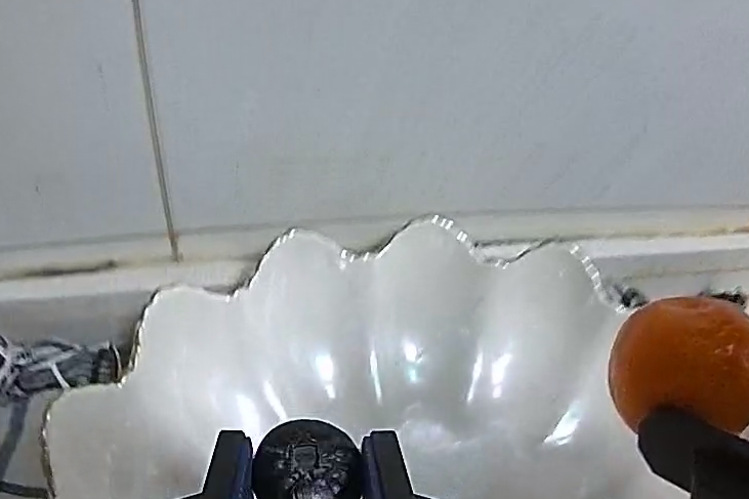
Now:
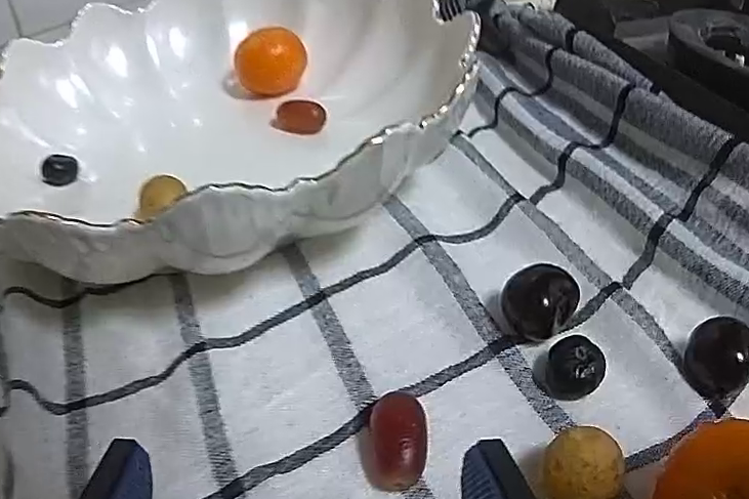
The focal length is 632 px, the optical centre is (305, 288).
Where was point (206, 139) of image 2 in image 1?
out of view
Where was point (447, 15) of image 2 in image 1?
out of view
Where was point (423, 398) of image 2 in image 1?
out of view
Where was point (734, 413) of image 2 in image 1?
out of view
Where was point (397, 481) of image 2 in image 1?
out of view
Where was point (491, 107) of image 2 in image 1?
out of view
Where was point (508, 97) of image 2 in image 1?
out of view
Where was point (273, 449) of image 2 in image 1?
out of view
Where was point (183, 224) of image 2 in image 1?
out of view
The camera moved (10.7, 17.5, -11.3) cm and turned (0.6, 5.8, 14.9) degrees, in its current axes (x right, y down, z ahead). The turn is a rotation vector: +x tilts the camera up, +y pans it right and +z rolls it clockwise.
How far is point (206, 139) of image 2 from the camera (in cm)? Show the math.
Same point in image 1: out of view, so can't triangulate
Depth by eye ≈ 34.3 cm
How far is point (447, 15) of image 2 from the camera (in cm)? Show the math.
Same point in image 1: out of view, so can't triangulate
Depth by eye ≈ 37.8 cm
